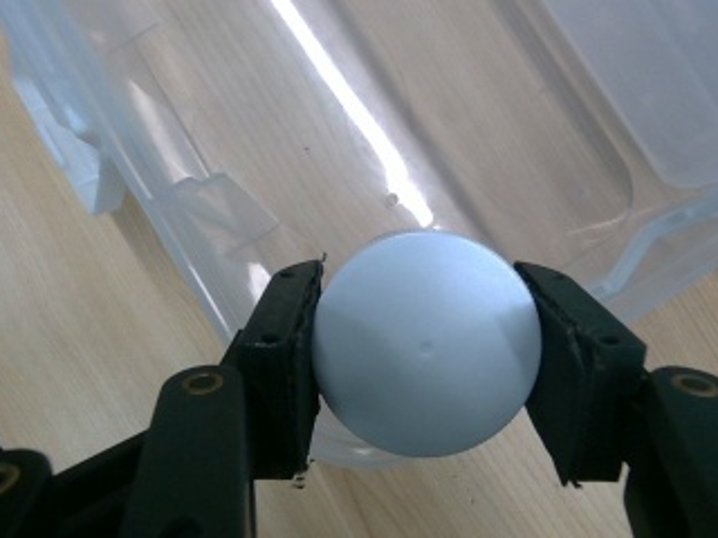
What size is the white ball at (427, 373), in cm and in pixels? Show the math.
Physical size ~ 3.8 cm
Edges: (427, 232), (427, 456)
Size in the image = 456 - 232 = 224 px
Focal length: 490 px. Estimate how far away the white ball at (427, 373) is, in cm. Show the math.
Distance = focal length * physical size / size in the image = 490 * 3.8 / 224 = 8.3 cm
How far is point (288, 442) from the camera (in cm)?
7.5
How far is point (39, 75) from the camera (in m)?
0.142
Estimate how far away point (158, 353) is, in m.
0.234
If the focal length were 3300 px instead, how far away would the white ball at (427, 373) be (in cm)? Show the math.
Distance = focal length * physical size / size in the image = 3300 * 3.8 / 224 = 56.0 cm
